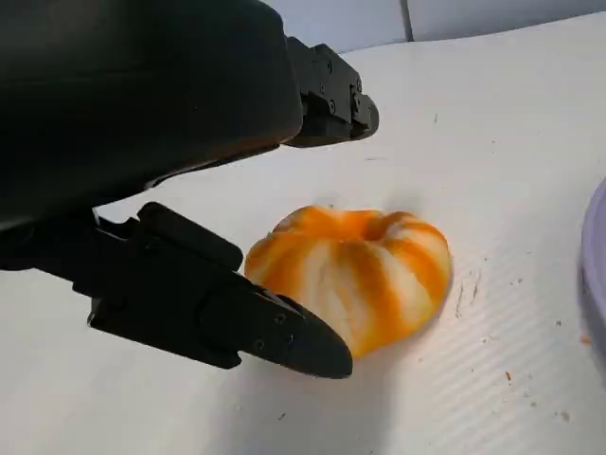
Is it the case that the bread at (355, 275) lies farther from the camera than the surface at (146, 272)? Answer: yes
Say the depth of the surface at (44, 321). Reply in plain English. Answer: 30.5cm from the camera.
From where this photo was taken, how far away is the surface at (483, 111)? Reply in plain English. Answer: 29.6cm.
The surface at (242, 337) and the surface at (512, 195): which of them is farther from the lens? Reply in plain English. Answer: I'd go with the surface at (512, 195).
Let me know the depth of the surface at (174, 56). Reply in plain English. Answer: 6.2cm, roughly.
